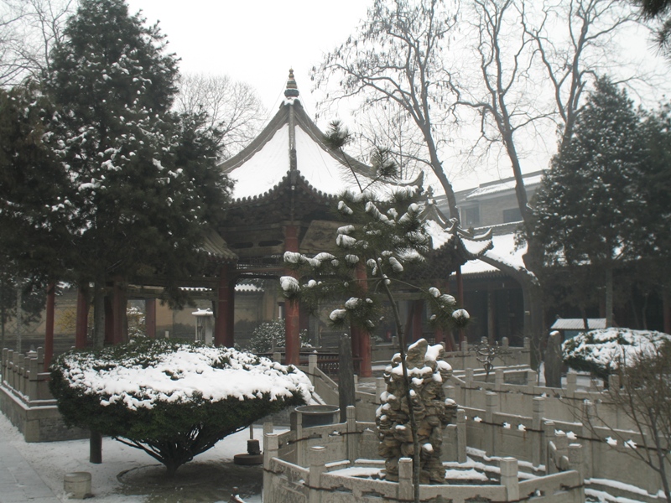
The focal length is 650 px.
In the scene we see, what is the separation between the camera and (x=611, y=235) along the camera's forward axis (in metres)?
16.5

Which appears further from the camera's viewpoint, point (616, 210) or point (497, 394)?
point (616, 210)

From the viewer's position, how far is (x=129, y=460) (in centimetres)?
942

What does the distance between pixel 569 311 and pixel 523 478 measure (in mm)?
14077

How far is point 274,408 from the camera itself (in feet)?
26.3

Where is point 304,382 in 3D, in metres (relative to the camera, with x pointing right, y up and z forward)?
(-0.42, -1.74, 8.59)

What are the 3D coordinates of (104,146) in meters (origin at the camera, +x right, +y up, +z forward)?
(-3.51, 1.60, 9.87)

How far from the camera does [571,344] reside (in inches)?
602

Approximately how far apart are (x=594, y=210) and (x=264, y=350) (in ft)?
33.6

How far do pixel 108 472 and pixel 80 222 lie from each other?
11.5 feet

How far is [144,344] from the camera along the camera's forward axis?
8578 millimetres

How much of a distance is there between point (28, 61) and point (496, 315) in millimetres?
17637

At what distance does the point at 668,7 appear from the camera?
160 inches

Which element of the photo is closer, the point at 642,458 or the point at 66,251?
the point at 642,458

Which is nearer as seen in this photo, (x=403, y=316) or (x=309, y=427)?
(x=309, y=427)

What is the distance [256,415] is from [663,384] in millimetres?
4473

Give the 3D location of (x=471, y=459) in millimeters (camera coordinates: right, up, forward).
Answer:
(1907, -2916, 9086)

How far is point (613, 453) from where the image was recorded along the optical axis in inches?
299

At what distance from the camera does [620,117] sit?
680 inches

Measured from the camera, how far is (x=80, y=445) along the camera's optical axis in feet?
34.1

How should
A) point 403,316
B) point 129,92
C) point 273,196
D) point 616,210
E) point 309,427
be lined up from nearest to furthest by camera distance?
1. point 309,427
2. point 129,92
3. point 273,196
4. point 616,210
5. point 403,316

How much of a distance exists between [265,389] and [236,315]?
67.0 feet

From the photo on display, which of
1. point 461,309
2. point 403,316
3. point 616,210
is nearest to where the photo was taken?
point 461,309
